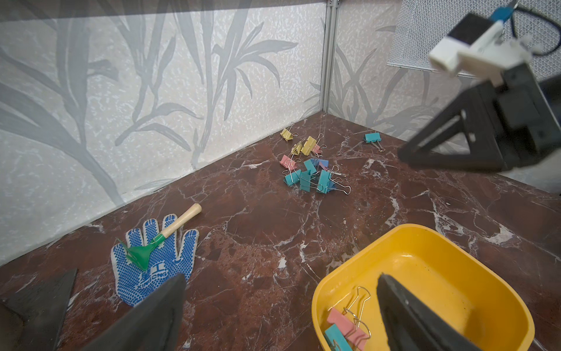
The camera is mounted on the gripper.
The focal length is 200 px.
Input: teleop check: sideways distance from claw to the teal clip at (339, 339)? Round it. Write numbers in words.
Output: right eight centimetres
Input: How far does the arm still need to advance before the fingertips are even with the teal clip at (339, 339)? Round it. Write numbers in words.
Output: seven centimetres
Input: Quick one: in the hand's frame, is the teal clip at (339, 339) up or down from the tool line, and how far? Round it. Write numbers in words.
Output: down twenty centimetres
